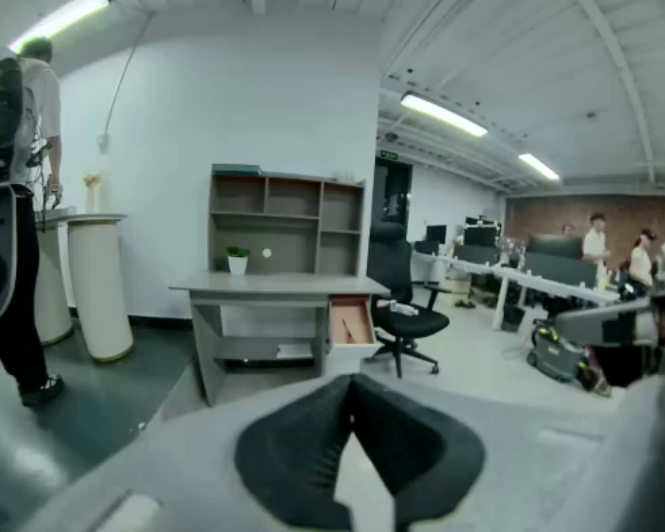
Between pixel (x=344, y=126) and pixel (x=440, y=146), how far is it? Report lengths in m.

2.8

Between pixel (x=224, y=190) and the open drawer at pixel (x=350, y=322), how far is it? Report lengths in m.

1.1

Between pixel (x=379, y=280) and pixel (x=507, y=203), how far is it? Report lengths in m.

5.4

Between pixel (x=228, y=213) and pixel (x=424, y=213), how far is it? Report lengths in m.

4.2

Tell me the distance from the viewpoint to pixel (x=224, y=190). Report lengths in m.

1.2

Is the open drawer at pixel (x=350, y=322) less than 0.4 metres out from the lens?

no

